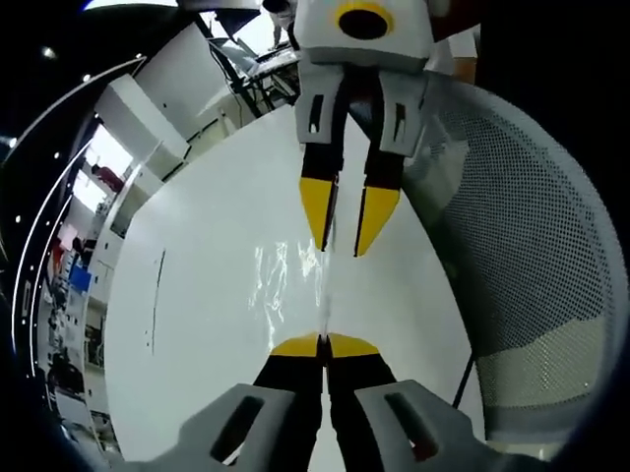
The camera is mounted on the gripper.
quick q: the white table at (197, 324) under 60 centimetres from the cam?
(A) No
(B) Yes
(B)
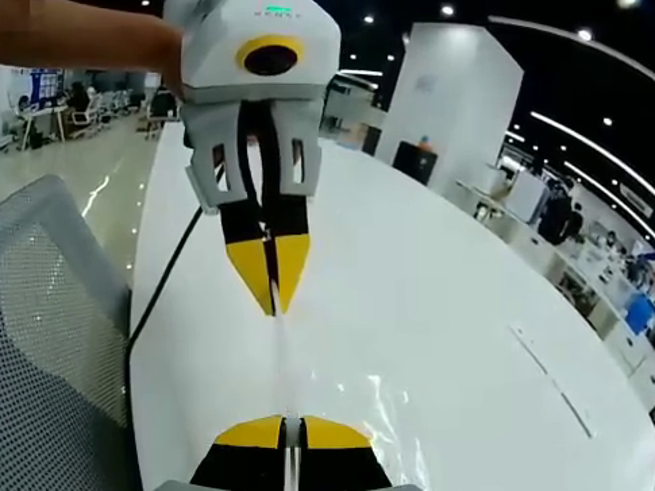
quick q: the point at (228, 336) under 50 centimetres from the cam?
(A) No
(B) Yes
(B)
